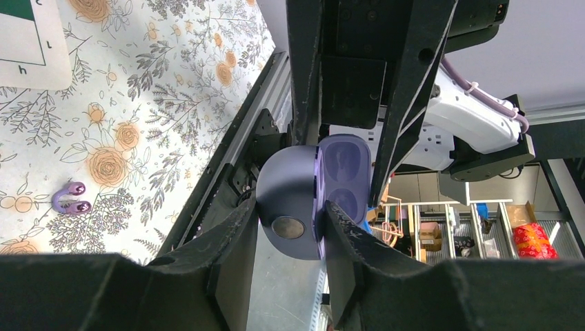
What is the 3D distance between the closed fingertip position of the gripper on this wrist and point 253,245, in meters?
0.031

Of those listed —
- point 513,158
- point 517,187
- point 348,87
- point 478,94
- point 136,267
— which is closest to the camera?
point 136,267

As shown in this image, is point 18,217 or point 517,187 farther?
point 517,187

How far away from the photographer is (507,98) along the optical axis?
411 millimetres

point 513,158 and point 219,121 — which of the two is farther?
point 219,121

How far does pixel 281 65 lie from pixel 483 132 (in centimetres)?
46.3

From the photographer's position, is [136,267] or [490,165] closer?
[136,267]

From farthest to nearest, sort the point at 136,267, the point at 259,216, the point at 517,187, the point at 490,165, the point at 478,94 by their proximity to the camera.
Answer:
the point at 517,187 > the point at 490,165 > the point at 478,94 > the point at 259,216 > the point at 136,267

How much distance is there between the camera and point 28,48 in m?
0.249

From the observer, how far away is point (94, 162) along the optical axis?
0.291 m

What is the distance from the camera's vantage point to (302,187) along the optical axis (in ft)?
0.393

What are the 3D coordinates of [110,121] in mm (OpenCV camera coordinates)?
(-193, -50, 308)

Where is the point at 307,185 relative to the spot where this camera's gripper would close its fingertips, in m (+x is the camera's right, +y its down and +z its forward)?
(0.008, -0.012, -0.030)

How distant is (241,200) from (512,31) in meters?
0.619

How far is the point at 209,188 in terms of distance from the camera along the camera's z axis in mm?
446

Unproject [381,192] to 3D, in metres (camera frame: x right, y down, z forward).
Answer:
(0.044, 0.012, 0.150)

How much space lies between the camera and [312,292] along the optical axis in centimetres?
74.9

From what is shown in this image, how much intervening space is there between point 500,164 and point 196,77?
45.2cm

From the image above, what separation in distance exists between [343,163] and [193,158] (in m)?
0.323

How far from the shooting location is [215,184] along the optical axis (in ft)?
1.499

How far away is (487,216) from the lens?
13.079 feet

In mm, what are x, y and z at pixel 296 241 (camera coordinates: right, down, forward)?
(1, 33, 135)

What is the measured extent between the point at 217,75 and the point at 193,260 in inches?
17.86

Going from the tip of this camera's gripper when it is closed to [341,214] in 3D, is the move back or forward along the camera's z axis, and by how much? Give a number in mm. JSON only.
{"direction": "back", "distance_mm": 29}

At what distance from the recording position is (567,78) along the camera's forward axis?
2.104ft

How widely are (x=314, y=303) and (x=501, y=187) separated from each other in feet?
14.512

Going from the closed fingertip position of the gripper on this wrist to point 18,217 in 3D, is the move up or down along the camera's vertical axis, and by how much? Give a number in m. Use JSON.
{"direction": "down", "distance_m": 0.020}
